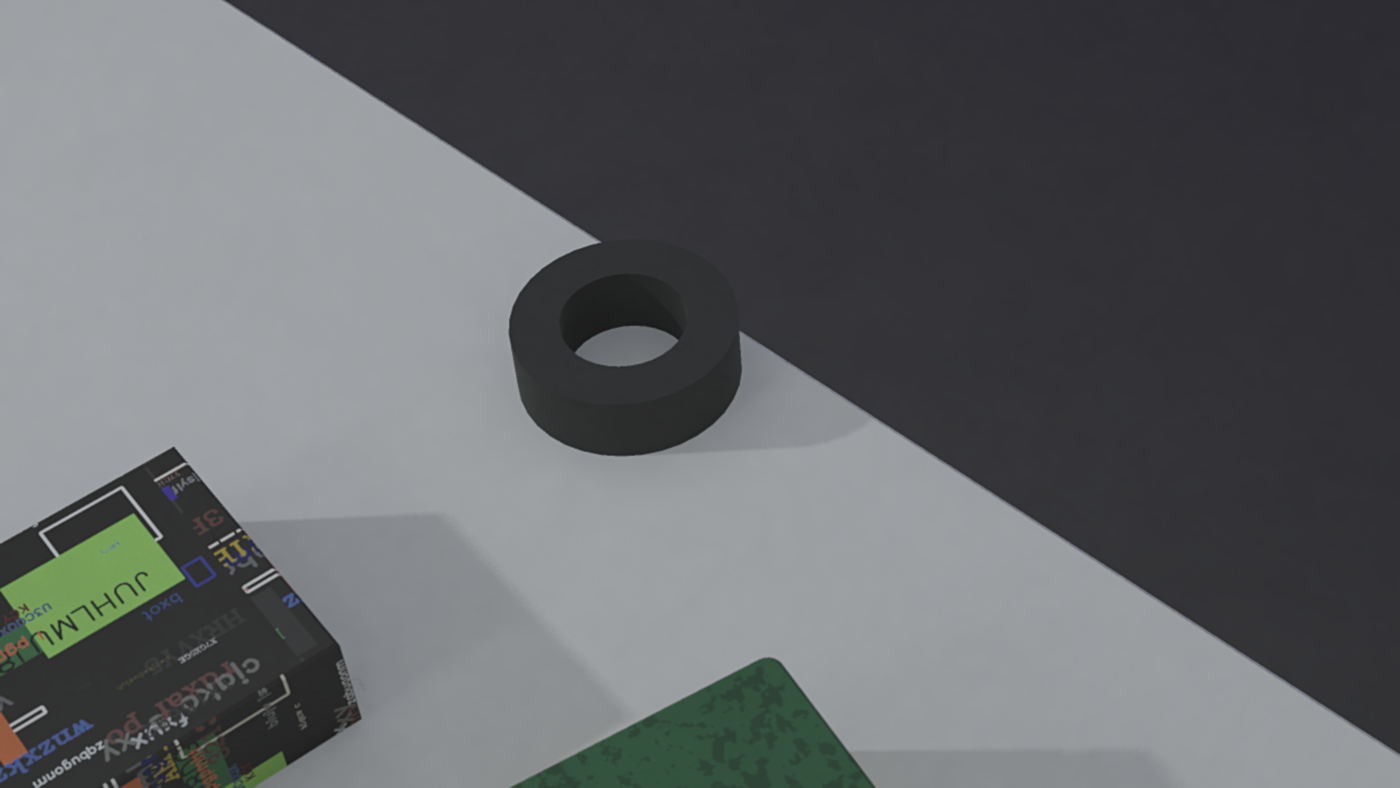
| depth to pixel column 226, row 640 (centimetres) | 49.1 |
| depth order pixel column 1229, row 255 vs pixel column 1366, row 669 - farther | pixel column 1229, row 255 |
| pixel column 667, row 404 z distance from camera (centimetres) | 54.8 |
